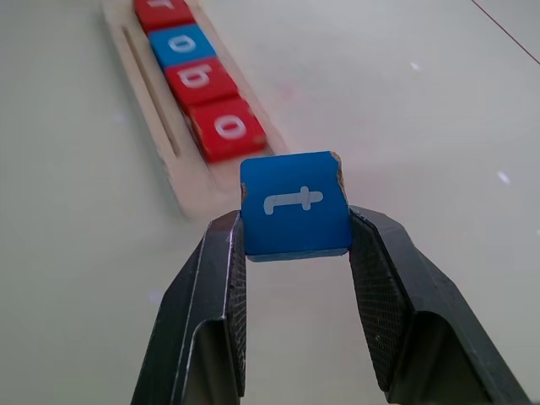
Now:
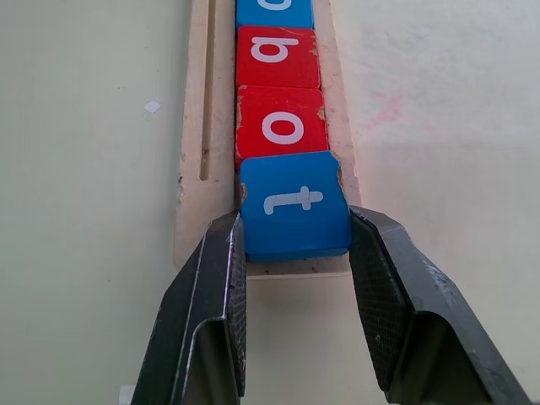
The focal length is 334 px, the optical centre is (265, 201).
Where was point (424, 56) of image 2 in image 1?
[294, 56]
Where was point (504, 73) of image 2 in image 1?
[345, 57]
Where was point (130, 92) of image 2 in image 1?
[95, 118]
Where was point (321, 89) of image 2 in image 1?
[235, 86]
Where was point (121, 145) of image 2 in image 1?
[102, 154]
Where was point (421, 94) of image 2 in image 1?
[299, 79]
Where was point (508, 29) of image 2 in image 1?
[339, 31]
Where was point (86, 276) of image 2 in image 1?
[111, 244]
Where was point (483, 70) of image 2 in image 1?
[332, 57]
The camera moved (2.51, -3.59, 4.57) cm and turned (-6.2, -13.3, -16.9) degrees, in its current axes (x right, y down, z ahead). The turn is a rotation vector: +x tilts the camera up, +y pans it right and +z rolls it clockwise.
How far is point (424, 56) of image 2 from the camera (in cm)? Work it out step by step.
In image 1: (294, 56)
Lens distortion: small
With the camera's turn undone = (294, 56) rotated by (6.2, 13.3, 16.9) degrees = (431, 29)
Disparity in y = 29 - 56 = -27 px
Pixels from centre = 29 - 201 = -172 px
Depth = (focal length · move down - pixels from centre · move ahead) / disparity = (334 · (-3.59) - (-172) · 4.57) / (-27) = (-1199.06 - (-786.04)) / (-27) = -413.02 / (-27) = 15.3 cm
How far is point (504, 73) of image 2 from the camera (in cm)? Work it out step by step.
In image 1: (345, 57)
Lens distortion: small
With the camera's turn undone = (345, 57) rotated by (6.2, 13.3, 16.9) degrees = (492, 41)
Disparity in y = 41 - 73 = -32 px
Pixels from centre = 41 - 201 = -160 px
Depth = (focal length · move down - pixels from centre · move ahead) / disparity = (334 · (-3.59) - (-160) · 4.57) / (-32) = (-1199.06 - (-731.2)) / (-32) = -467.86 / (-32) = 14.6 cm
